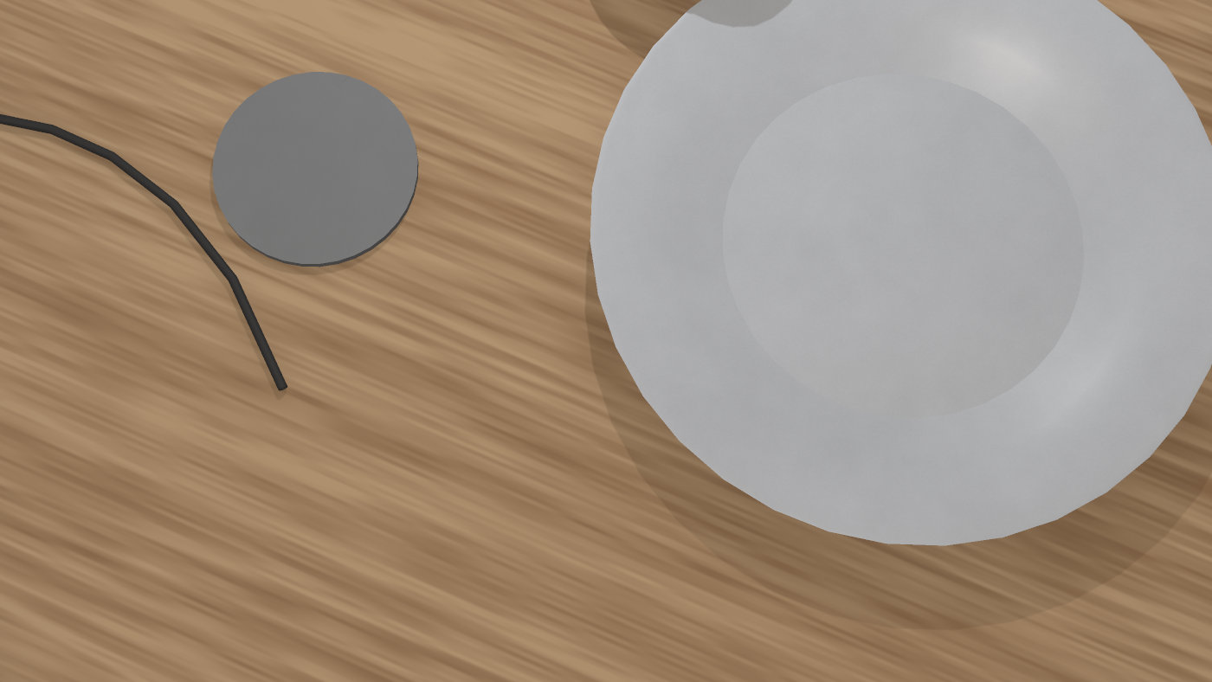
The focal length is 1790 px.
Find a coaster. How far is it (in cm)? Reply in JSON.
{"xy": [315, 169], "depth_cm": 77.1}
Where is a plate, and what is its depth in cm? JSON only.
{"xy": [909, 256], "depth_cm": 76.4}
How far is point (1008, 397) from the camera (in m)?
0.75
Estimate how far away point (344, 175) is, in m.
0.77
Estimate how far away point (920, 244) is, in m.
0.77
